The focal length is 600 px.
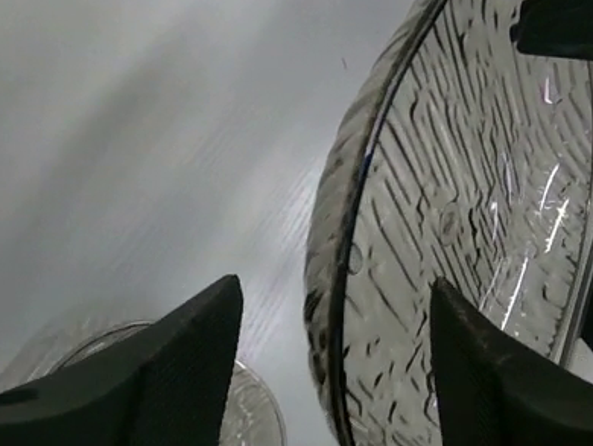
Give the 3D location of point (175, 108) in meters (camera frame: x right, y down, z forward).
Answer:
(-0.067, -0.064, 0.344)

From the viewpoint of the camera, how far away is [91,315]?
30.2cm

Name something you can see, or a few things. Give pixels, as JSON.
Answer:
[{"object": "clear speckled saucer", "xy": [462, 200]}]

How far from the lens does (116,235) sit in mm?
315

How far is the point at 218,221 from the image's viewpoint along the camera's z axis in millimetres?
350

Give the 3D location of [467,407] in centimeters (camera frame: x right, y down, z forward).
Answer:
(2.5, 2.6, 8.4)

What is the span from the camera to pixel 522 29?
0.543ft

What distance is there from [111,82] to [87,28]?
30mm

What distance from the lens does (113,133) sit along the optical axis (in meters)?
0.32

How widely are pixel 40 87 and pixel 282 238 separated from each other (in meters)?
0.16

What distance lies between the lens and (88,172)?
311 millimetres

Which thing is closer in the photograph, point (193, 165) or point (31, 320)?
point (31, 320)

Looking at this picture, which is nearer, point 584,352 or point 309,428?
point 309,428

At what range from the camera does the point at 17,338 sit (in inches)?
11.14

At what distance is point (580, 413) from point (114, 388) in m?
0.06

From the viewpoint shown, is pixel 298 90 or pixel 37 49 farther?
pixel 298 90

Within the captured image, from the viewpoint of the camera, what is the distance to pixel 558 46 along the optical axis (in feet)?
0.54

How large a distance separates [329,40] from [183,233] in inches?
7.05
